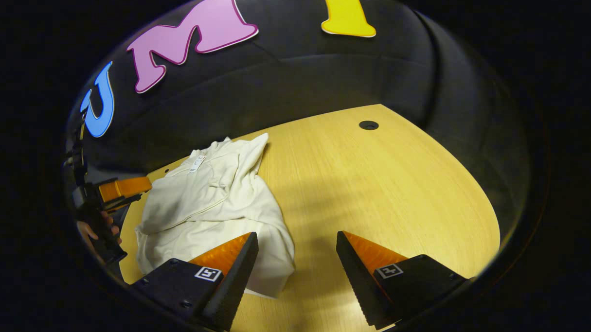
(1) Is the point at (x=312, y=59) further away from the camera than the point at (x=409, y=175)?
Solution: Yes.
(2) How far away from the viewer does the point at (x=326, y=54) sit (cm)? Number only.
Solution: 30.8
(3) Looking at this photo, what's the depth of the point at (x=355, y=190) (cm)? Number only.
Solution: 24.6
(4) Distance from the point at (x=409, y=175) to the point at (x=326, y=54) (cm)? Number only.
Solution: 38.4
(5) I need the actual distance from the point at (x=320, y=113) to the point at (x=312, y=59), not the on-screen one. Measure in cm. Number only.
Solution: 21.2
